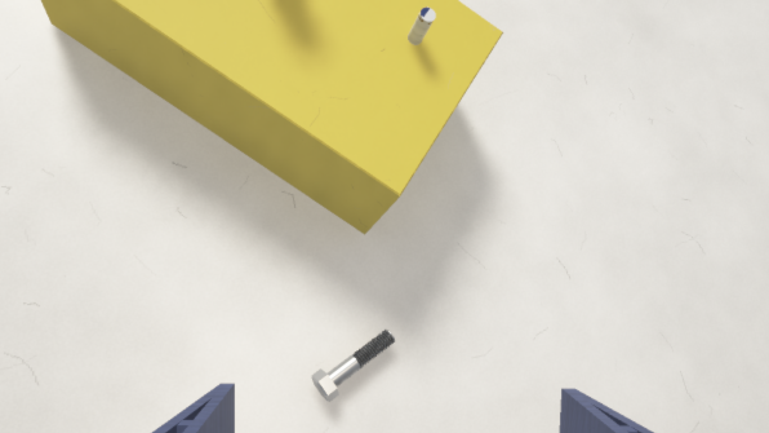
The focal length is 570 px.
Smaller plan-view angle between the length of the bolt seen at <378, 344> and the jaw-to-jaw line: 37°
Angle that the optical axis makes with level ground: 67°
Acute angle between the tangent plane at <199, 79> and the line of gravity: 0°
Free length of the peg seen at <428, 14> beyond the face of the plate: 13 mm
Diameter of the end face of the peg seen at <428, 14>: 5 mm
